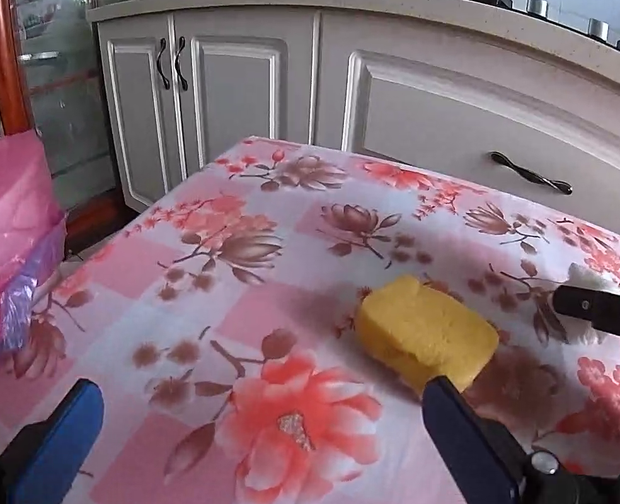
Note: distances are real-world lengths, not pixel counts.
- spatial distance the spot at pixel (351, 470) to the spot at pixel (299, 402): 42 mm
- spatial distance the spot at pixel (507, 110) to the spot at pixel (404, 366): 443 mm
- spatial distance the spot at pixel (350, 384) to the spot at pixel (315, 108): 556 mm
- the spot at pixel (315, 108) depth: 646 mm
- the spot at pixel (299, 402) vs the spot at pixel (507, 110) closest: The spot at pixel (299, 402)
- distance from camera to the spot at pixel (350, 384): 187 mm
- measured depth of the spot at pixel (183, 491): 134 mm
